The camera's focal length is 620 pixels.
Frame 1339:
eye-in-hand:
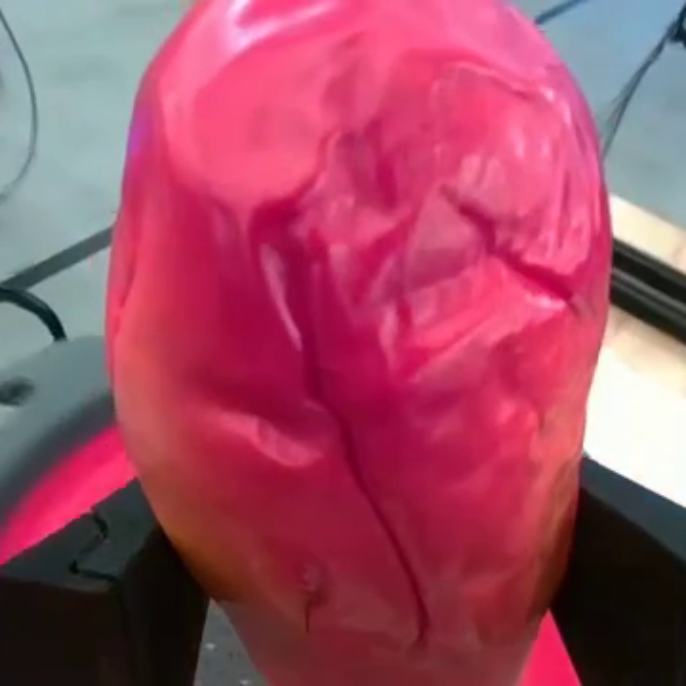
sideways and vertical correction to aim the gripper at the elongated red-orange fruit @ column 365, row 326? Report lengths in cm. 0.5 centimeters to the left, 3.7 centimeters up
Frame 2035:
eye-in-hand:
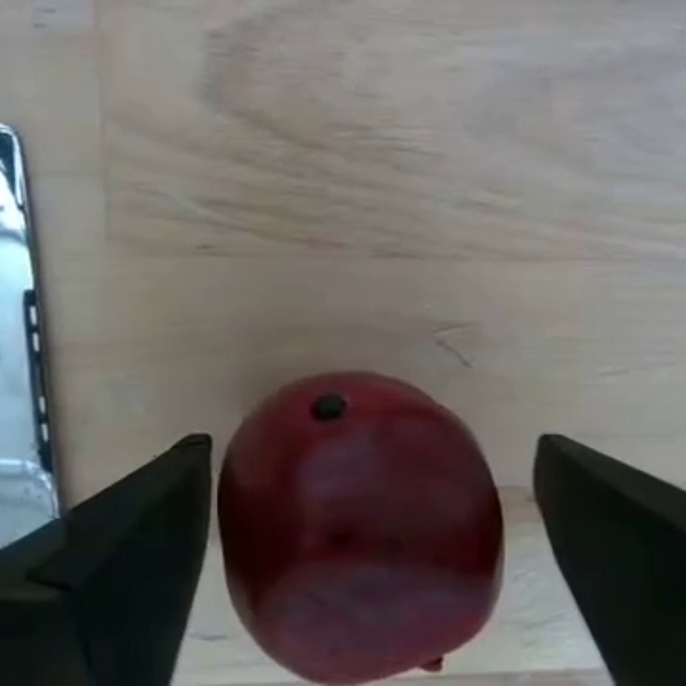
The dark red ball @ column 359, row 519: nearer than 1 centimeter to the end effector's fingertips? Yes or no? no
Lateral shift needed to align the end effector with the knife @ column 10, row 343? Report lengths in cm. 6.7 centimeters to the left
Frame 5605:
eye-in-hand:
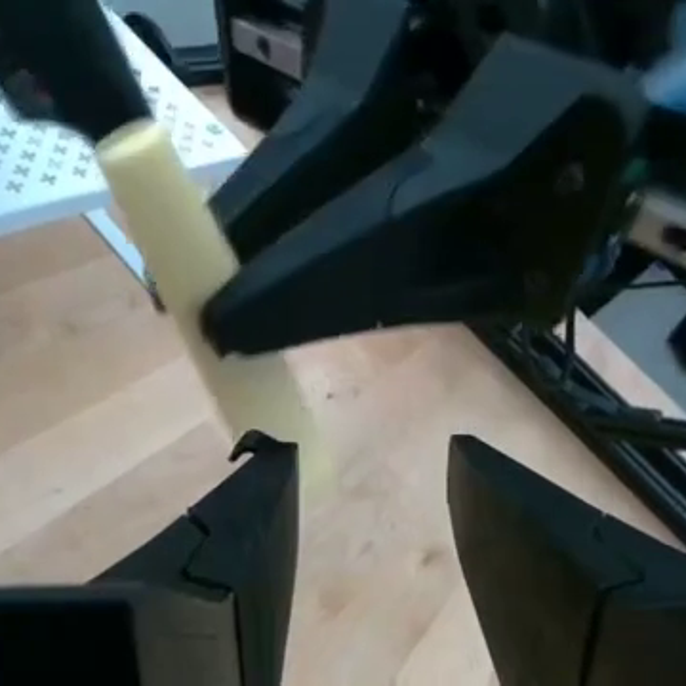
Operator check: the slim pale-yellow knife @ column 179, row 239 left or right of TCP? left
